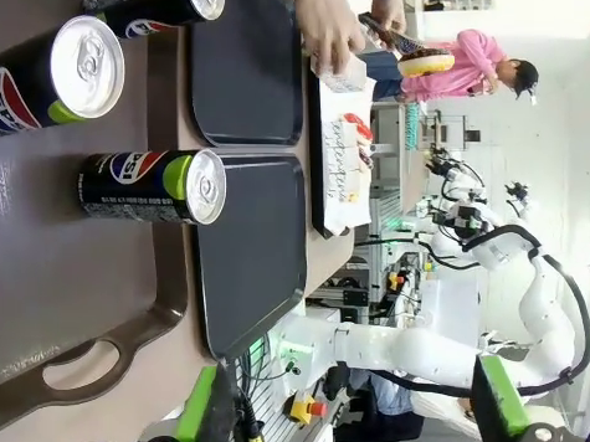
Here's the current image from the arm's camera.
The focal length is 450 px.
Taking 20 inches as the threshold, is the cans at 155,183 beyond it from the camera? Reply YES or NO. NO.
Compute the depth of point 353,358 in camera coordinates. 42.4 inches.
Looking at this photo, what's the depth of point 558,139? 159.0 inches.
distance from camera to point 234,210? 23.2 inches.
